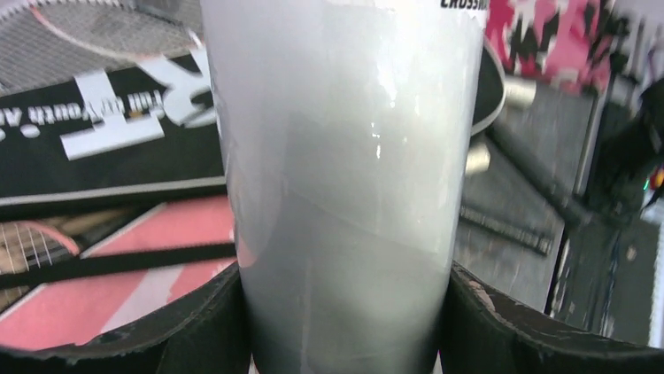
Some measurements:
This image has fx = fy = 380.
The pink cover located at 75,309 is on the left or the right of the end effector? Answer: Left, that's it.
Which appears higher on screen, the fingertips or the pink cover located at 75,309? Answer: The fingertips are higher in the photo.
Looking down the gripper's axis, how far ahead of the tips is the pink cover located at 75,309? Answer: 0.058 meters ahead.
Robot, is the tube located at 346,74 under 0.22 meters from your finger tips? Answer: Yes.
